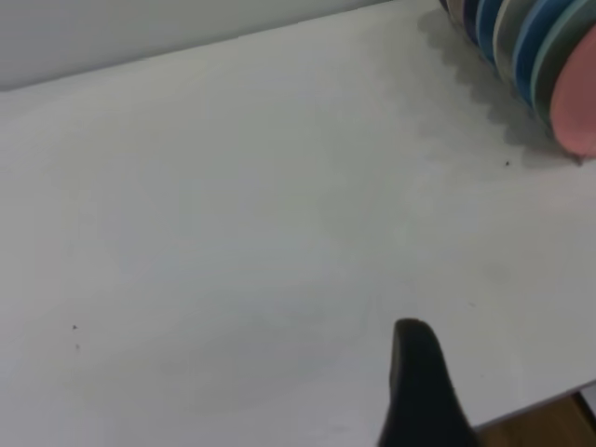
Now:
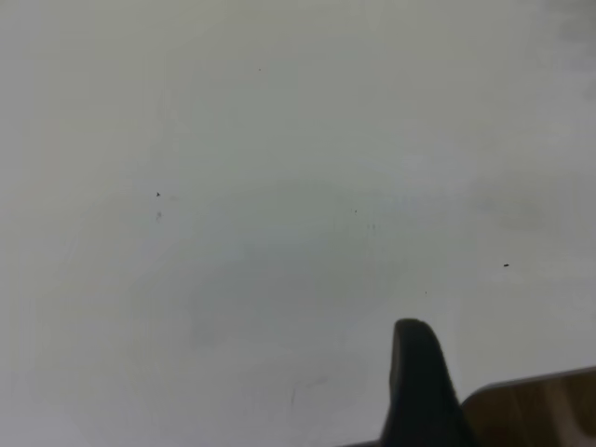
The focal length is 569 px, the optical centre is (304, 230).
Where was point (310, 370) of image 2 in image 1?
out of view
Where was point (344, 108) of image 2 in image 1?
[238, 222]
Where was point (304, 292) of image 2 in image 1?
[219, 401]
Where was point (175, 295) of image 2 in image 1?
[95, 426]
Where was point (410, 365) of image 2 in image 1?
on the gripper
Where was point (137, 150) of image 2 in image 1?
[45, 289]
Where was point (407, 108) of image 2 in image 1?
[294, 215]
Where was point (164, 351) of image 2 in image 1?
out of view
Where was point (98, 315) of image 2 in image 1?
out of view
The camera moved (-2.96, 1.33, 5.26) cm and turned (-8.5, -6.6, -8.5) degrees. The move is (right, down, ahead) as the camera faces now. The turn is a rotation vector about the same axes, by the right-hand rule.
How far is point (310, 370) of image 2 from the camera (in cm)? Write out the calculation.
Same point in image 1: out of view, so can't triangulate
Depth ≈ 42.4 cm
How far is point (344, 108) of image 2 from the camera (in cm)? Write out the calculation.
Same point in image 1: (238, 222)
Lens distortion: small
With the camera's turn undone = (238, 222) rotated by (8.5, 6.6, 8.5) degrees = (311, 132)
Parallax in x = 311 - 344 = -33 px
Pixels from centre = 311 - 304 = 7 px
Depth = (focal length * move right - pixels from centre * move ahead) / parallax = (569 * (-2.96) - 7 * 5.26) / (-33) = (-1684.24 - 36.82) / (-33) = -1721.06 / (-33) = 52.2 cm
